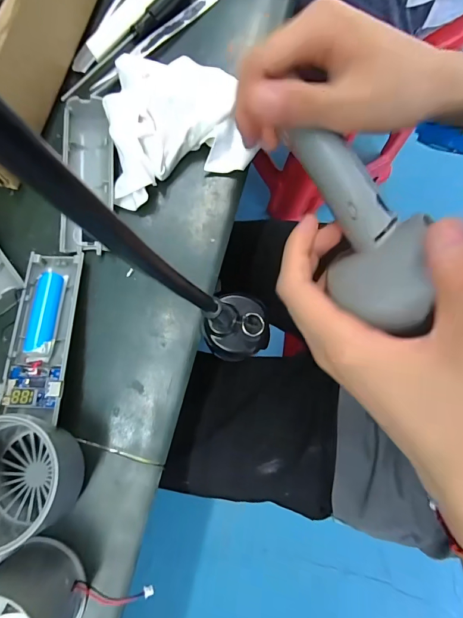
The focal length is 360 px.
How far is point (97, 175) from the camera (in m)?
0.233
